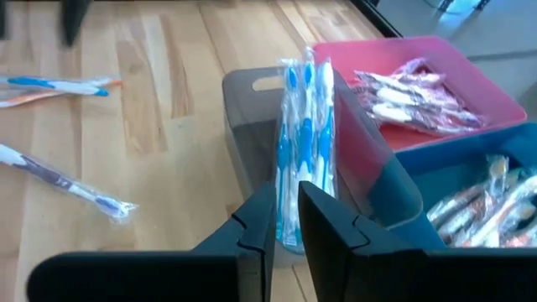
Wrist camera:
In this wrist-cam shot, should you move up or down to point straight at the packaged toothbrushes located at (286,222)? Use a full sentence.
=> In my own camera frame, to point at the packaged toothbrushes located at (286,222) I have to go down.
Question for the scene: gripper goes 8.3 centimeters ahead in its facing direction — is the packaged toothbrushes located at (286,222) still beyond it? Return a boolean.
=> true
